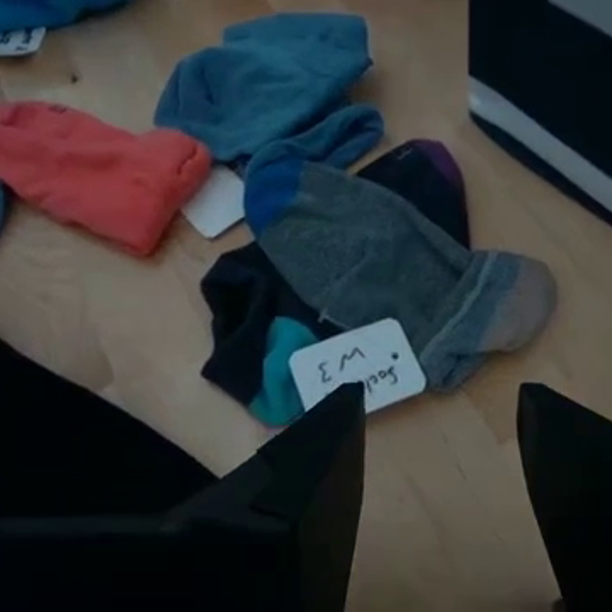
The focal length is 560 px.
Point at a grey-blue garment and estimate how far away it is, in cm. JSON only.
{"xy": [254, 96], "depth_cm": 30.0}
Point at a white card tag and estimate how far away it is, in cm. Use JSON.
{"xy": [12, 43], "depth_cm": 34.1}
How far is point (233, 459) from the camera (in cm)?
22.9
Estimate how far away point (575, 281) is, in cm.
27.8
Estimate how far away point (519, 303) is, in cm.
25.3
